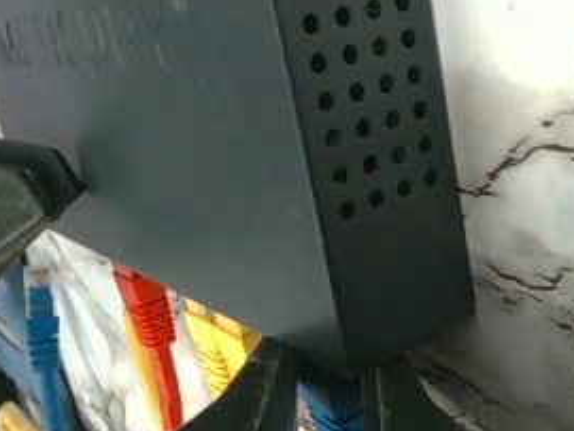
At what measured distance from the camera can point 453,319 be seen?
12.5cm

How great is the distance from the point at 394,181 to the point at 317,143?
0.013 metres

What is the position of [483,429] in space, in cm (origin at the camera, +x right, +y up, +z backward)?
(3.3, -3.6, -13.6)

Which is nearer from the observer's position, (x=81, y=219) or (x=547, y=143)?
(x=547, y=143)

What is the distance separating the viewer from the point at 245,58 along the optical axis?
0.376 feet

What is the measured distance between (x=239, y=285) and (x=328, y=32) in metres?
0.051

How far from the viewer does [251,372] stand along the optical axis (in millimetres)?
118

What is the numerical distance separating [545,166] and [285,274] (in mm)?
42

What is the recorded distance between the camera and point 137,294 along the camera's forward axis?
0.716 feet

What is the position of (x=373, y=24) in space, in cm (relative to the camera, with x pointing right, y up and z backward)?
(1.1, 2.5, -10.9)

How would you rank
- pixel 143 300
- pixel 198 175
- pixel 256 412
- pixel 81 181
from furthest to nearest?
pixel 143 300
pixel 81 181
pixel 198 175
pixel 256 412

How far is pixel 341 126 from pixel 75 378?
31.4cm

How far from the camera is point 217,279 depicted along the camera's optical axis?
149 mm

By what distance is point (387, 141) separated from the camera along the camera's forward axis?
114mm

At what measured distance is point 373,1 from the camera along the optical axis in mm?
110

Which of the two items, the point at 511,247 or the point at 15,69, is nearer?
the point at 511,247

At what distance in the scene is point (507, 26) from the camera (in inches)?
4.11

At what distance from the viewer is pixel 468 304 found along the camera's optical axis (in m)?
0.126

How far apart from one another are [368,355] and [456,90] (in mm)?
40

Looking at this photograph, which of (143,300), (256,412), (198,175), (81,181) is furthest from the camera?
(143,300)

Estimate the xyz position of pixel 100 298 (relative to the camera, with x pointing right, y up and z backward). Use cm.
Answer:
(-6.7, -3.0, -31.2)

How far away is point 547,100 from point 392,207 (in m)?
0.026
